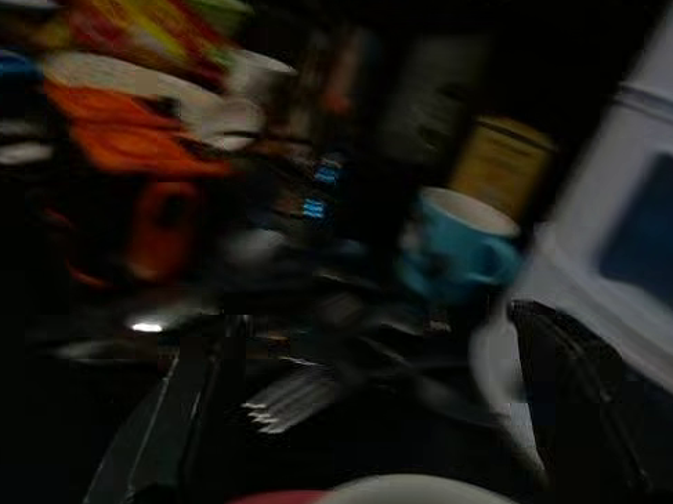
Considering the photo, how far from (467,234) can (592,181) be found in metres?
0.116

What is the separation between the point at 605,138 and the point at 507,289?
12.6 centimetres

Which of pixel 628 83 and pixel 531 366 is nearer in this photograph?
pixel 531 366

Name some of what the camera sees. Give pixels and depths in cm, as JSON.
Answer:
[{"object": "blue mug", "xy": [459, 242], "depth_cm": 42.6}]

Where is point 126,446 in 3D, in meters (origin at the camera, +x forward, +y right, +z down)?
(0.072, -0.027, 0.025)

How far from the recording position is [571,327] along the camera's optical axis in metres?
0.094

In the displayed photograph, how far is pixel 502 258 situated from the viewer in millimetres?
415

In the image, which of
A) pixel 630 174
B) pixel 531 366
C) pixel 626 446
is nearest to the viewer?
pixel 626 446

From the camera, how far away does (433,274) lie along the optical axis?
1.443ft

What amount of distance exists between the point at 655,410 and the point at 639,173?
0.257m

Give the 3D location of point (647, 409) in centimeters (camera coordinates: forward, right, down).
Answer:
(7.6, 4.2, 2.1)

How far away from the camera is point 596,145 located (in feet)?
1.049

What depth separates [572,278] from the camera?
32.4 cm

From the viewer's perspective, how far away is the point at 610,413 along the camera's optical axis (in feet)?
0.246

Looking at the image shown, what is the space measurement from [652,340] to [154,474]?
11.90 inches

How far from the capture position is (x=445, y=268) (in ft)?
1.423

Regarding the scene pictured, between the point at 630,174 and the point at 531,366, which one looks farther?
the point at 630,174

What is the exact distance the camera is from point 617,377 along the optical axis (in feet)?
0.266
